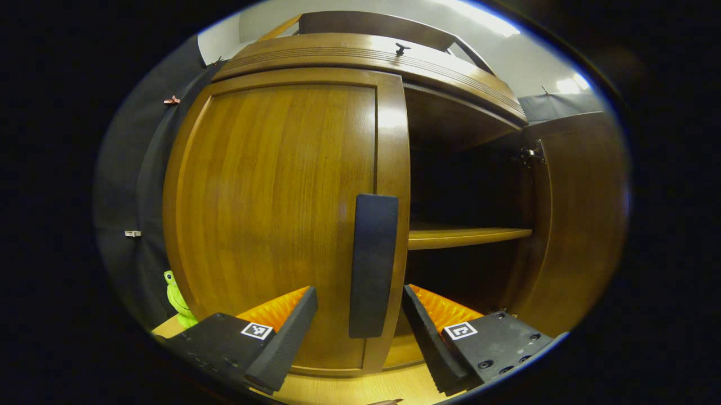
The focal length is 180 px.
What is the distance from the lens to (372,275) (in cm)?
12.7

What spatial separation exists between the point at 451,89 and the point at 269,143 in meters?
0.241

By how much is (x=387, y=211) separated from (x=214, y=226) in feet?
0.538

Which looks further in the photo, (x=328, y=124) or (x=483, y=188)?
(x=483, y=188)

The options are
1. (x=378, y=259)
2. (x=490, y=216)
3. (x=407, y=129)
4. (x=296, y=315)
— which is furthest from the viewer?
(x=490, y=216)

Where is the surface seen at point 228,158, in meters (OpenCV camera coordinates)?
(-0.126, -0.050, 0.137)

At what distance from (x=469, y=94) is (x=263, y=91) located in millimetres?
268

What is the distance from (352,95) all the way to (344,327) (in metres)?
0.276

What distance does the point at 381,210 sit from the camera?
129mm

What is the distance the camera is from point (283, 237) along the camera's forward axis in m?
0.146

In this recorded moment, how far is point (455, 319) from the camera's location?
0.251 ft

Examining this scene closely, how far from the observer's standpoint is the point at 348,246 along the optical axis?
0.500ft

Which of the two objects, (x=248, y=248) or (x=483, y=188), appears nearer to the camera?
(x=248, y=248)

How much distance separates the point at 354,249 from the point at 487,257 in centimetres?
38.3

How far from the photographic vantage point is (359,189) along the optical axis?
15.3cm

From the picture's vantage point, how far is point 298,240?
0.484ft

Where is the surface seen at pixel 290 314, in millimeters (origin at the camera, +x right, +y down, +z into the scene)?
(-46, 85, 95)

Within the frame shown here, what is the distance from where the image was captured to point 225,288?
0.135 m

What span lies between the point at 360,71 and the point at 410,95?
0.080m

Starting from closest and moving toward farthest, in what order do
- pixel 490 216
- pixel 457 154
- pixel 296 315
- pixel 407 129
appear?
pixel 296 315
pixel 407 129
pixel 490 216
pixel 457 154

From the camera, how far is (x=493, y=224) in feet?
1.026

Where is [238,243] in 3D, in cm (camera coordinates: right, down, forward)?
(-11.3, 4.3, 13.9)

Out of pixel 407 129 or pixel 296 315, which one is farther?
pixel 407 129
